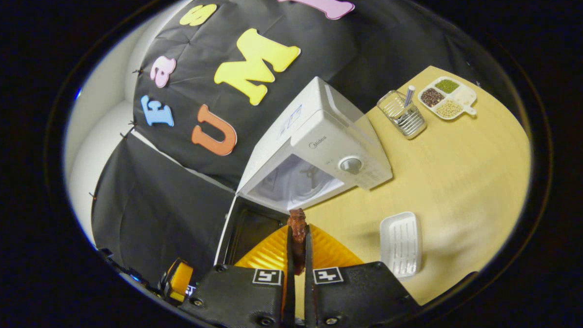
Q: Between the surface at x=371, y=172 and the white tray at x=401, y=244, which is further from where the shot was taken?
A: The farther one is the surface at x=371, y=172.
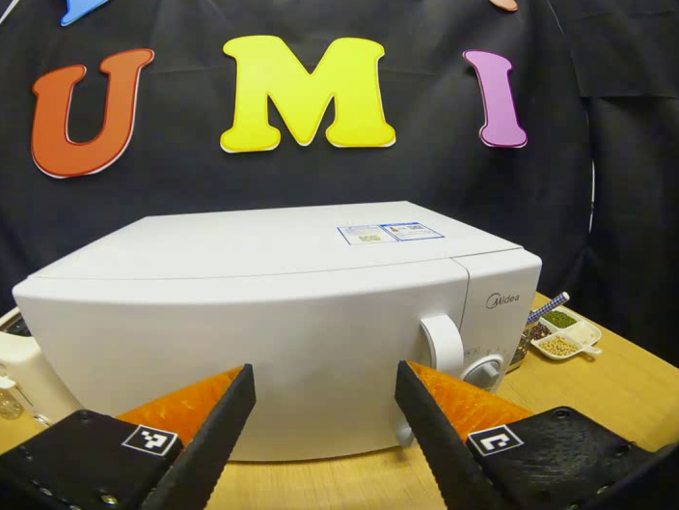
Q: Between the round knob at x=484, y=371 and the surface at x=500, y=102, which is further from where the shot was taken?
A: The farther one is the surface at x=500, y=102.
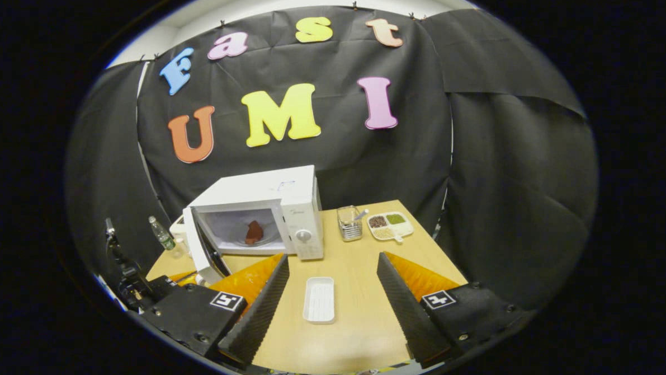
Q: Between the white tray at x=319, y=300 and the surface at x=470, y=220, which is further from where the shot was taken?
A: The farther one is the surface at x=470, y=220.
